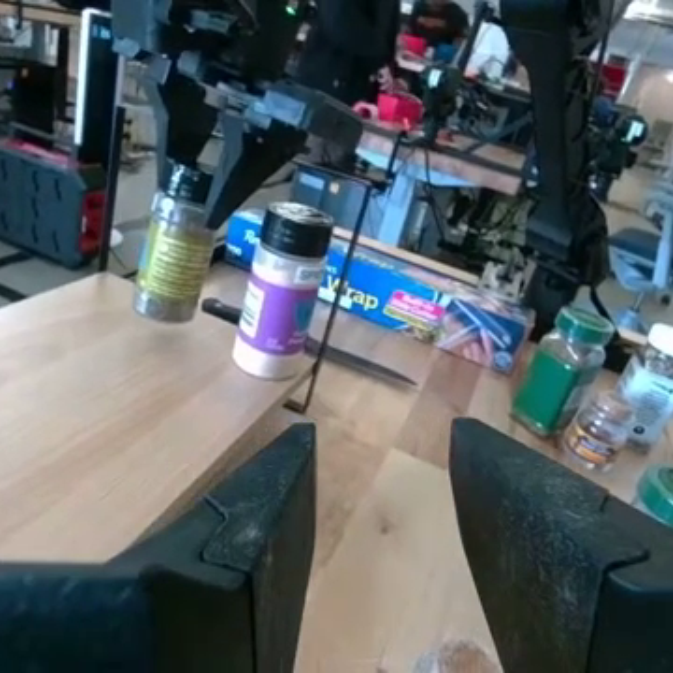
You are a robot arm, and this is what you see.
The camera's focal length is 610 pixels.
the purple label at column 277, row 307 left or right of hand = left
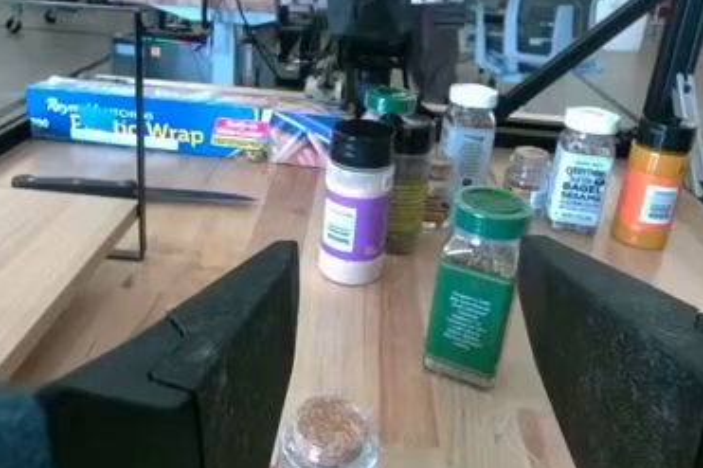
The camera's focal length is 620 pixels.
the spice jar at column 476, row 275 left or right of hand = right
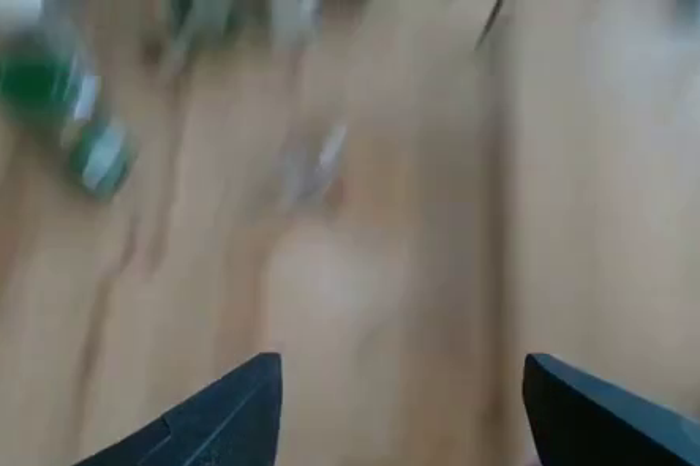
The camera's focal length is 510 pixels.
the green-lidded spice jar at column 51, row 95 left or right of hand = left
